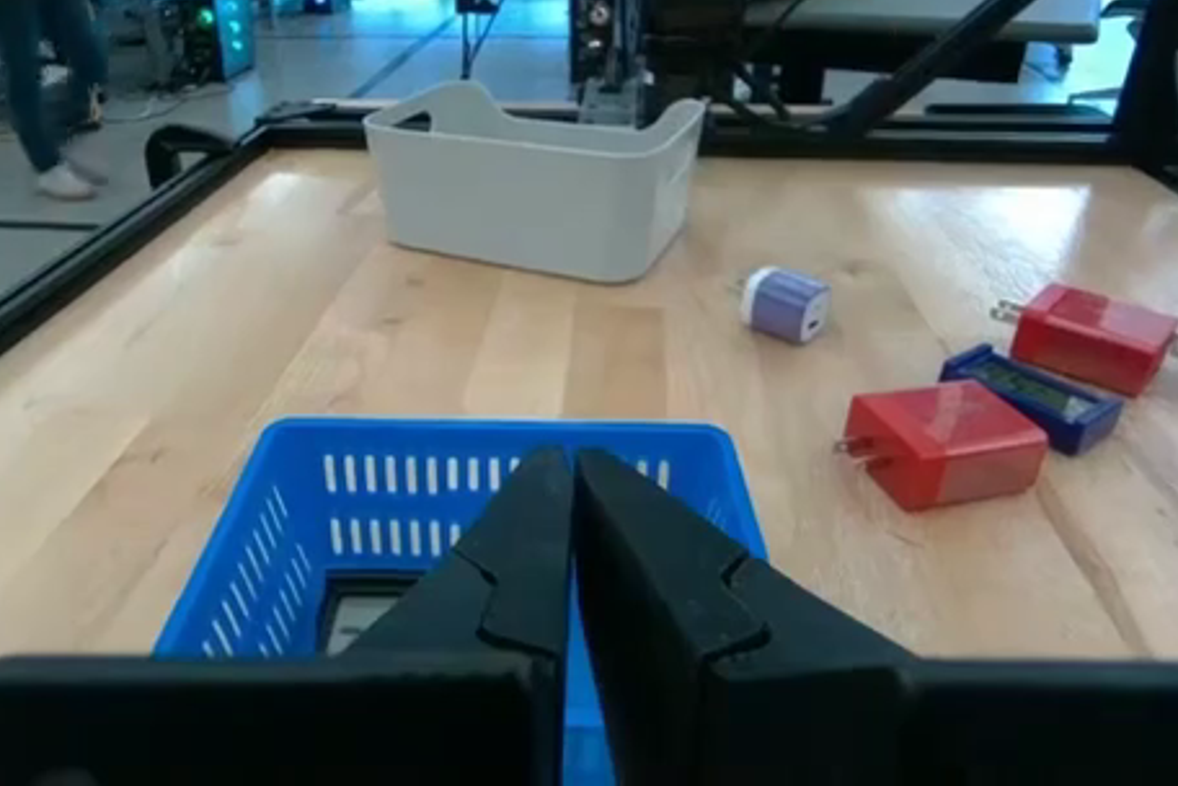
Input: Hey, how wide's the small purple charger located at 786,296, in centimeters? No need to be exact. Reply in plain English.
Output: Width-wise, the small purple charger located at 786,296 comes in at 4 cm.
